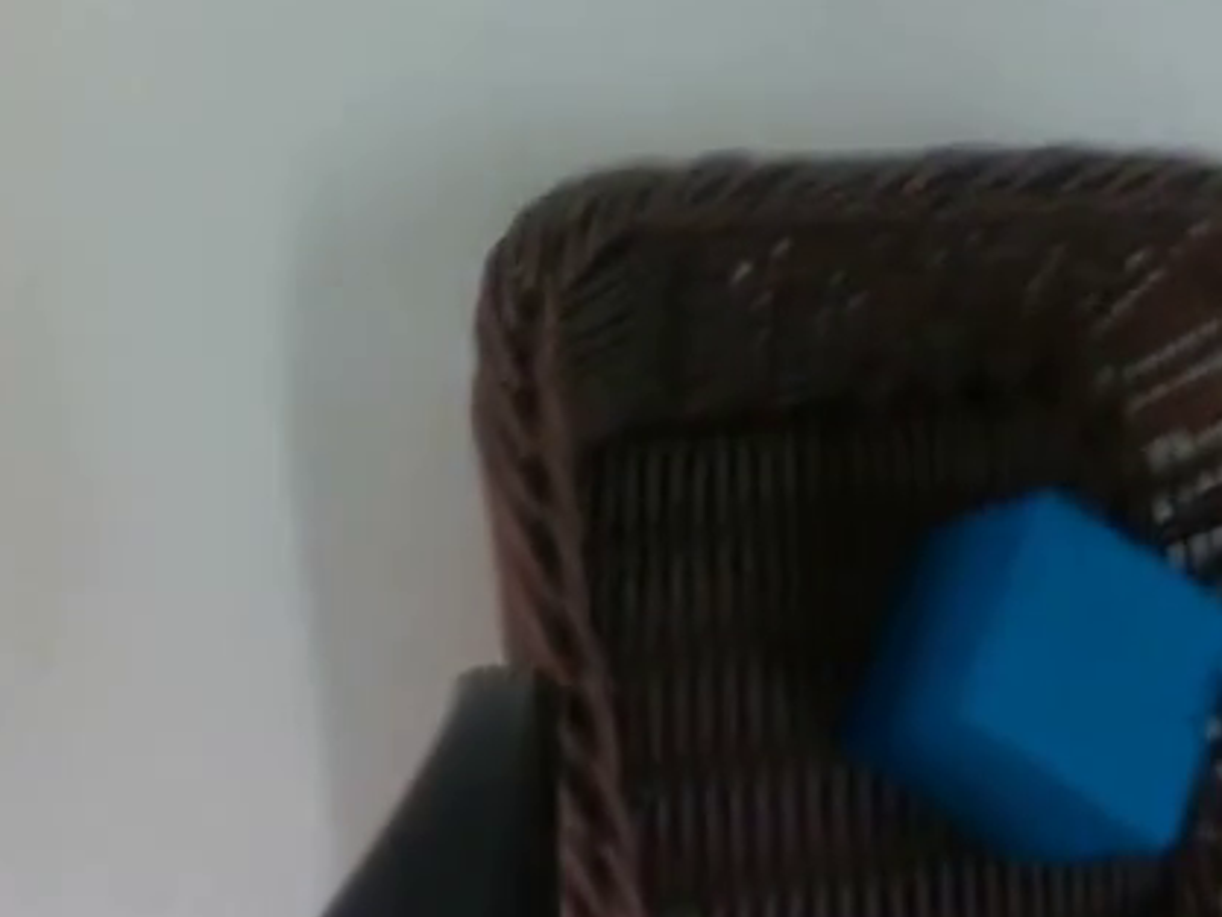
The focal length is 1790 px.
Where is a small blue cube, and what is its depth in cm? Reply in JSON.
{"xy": [1047, 675], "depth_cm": 33.2}
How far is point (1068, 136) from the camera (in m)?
0.460
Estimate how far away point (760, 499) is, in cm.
39.3
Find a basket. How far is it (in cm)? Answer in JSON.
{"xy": [760, 367], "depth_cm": 39.1}
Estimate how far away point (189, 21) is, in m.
0.394
